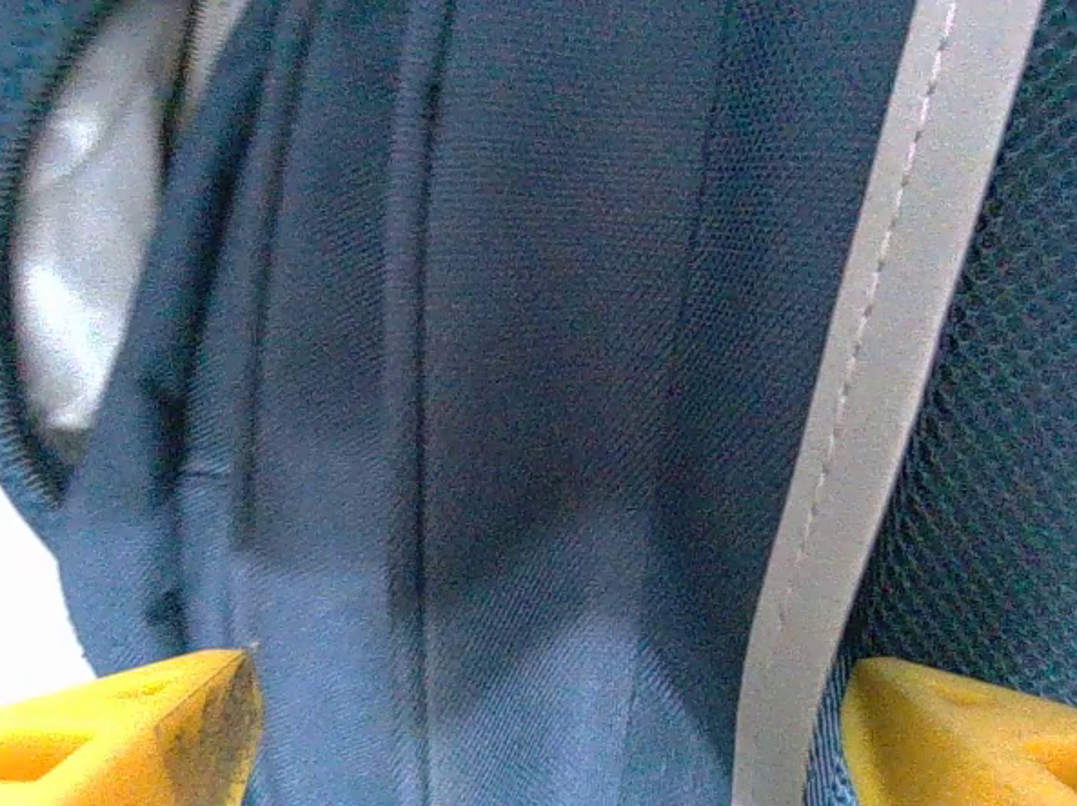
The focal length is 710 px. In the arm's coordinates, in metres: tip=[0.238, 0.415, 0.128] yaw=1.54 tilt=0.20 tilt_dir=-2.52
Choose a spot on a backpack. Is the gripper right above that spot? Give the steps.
Backpack: pixel (565, 376)
Going straight down, the gripper lands at: (560, 652)
Offset right in the picture ≈ 0.000 m
Offset up in the picture ≈ 0.040 m
Picture right, in the arm's axes = (cos(yaw), sin(yaw)) = (cos(1.54), sin(1.54)) = (0.031, 1.000)
Picture up, in the arm's axes = (-sin(yaw), cos(yaw)) = (-1.000, 0.031)
Move = offset right × picture right + offset up × picture up = 0.000 × (0.031, 1.000) + 0.040 × (-1.000, 0.031) = (-0.040, 0.001) m
Goal = tip + move = (0.238, 0.415) + (-0.040, 0.001) = (0.198, 0.416) m
Length of the move = √((-0.040)² + 0.001²) = 0.040 m
Lined up (within 0.02 m)? 0.040 ≥ 0.02, so no
